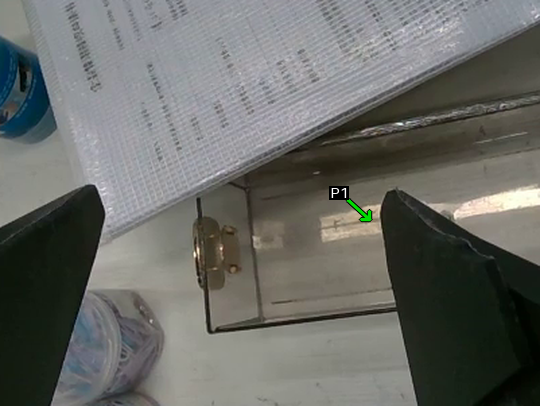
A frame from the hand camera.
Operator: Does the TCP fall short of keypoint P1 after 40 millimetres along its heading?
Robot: yep
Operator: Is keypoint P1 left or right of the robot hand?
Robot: right
